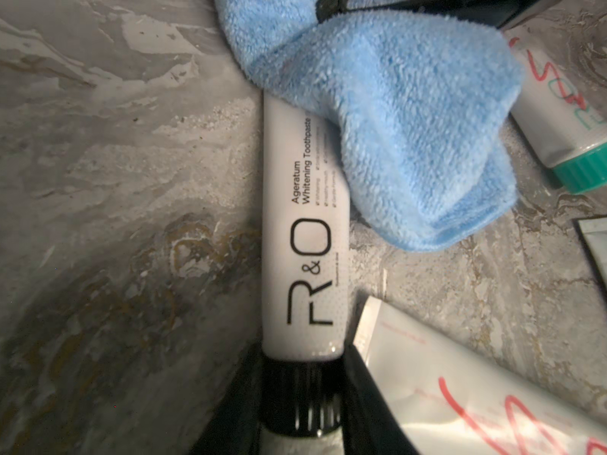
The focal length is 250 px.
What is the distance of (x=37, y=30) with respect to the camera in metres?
0.112

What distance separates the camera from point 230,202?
11.5cm

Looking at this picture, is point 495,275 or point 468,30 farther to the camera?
point 495,275

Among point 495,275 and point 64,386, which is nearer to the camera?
point 64,386

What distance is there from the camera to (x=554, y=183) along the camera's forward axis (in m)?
0.164

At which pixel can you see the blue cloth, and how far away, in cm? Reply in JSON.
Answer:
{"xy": [411, 131], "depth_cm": 9.6}

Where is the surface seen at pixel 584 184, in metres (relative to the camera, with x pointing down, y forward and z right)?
(-0.024, 0.145, 0.163)

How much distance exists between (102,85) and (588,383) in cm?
28.3

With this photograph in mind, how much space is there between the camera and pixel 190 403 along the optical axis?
0.326 feet

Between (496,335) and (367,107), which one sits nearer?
(367,107)

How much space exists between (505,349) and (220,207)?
15.6cm

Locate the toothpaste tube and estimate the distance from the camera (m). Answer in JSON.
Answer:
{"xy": [305, 255], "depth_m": 0.094}

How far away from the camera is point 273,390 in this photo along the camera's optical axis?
0.085 metres

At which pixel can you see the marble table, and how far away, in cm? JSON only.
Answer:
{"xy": [84, 197], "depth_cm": 10.3}

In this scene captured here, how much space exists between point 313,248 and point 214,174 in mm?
57

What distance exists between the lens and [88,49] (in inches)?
4.51

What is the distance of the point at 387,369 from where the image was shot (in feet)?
0.355

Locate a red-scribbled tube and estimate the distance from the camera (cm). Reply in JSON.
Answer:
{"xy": [459, 394], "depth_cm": 10.5}

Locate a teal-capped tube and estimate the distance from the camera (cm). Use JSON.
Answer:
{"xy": [569, 131], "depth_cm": 14.4}

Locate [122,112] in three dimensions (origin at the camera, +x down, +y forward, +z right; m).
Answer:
(-0.048, 0.112, -0.080)

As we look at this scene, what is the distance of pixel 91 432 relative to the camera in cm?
9.2

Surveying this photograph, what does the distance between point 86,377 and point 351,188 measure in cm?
11.6
